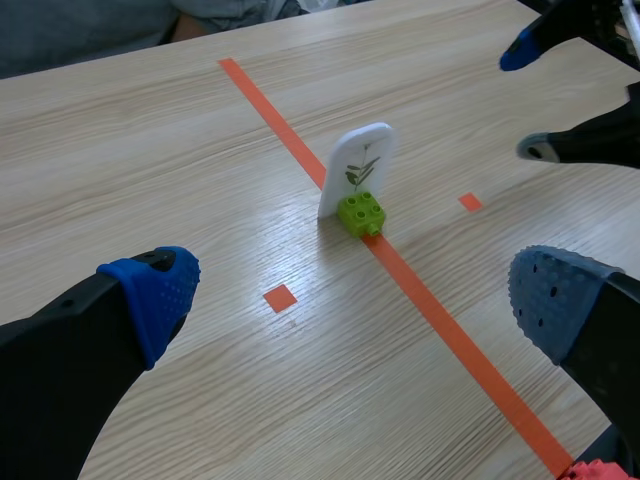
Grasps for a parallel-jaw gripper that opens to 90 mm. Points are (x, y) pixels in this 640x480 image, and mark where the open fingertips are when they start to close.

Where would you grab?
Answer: [[318, 168], [400, 158]]

